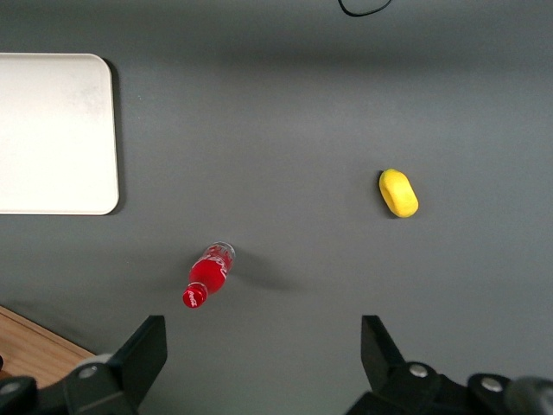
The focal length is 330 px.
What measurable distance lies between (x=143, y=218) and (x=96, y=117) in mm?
191

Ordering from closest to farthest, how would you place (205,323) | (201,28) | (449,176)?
(201,28) < (449,176) < (205,323)

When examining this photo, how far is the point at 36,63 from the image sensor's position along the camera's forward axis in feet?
1.821

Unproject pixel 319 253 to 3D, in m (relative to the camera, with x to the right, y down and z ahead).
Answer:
(0.070, 0.083, 0.606)

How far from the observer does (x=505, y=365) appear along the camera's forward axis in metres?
0.639

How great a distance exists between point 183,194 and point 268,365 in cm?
36.2

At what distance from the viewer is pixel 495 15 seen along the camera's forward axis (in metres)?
0.549

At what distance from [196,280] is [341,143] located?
329mm

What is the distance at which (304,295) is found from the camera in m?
0.617

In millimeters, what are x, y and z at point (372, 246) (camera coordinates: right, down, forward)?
(167, 71, 604)

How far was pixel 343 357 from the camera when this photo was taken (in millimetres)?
635

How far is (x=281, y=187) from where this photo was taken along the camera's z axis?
0.588 metres

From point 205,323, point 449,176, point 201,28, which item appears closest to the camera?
point 201,28

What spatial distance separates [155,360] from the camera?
0.133 meters

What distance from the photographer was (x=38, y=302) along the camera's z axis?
620 mm

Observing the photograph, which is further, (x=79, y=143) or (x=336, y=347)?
(x=336, y=347)

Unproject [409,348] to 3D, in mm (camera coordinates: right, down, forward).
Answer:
(246, 270, 633)

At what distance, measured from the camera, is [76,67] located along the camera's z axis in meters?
0.556

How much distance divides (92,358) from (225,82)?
1.858 feet

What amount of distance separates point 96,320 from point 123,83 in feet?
1.434

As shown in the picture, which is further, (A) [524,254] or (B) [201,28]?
(A) [524,254]

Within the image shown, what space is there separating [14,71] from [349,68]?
566mm
